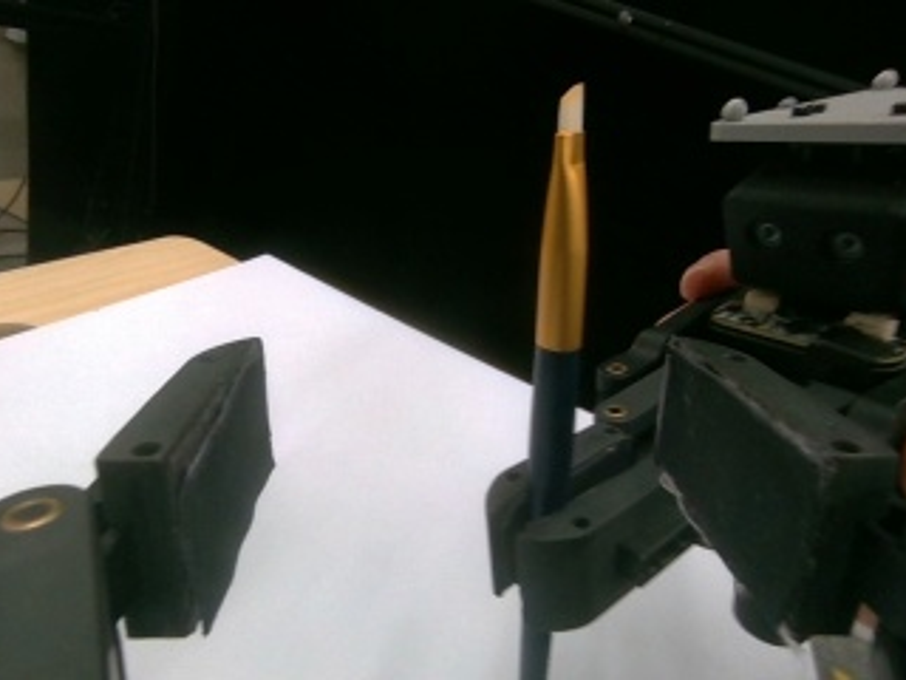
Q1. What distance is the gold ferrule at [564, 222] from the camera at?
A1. Close to 9.7 centimeters.

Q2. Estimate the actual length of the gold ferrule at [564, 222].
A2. Around 3.5 centimeters, longest side.

